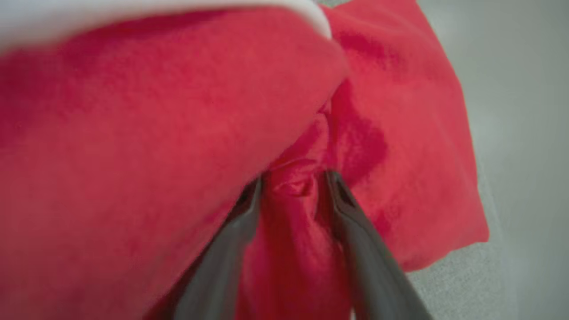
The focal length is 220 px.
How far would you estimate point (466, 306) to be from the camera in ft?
0.444

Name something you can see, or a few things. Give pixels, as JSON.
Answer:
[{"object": "red garment", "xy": [400, 133]}]

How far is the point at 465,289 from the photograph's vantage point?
0.137 metres

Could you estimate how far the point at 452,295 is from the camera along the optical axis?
0.134 metres

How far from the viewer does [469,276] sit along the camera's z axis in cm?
14.0
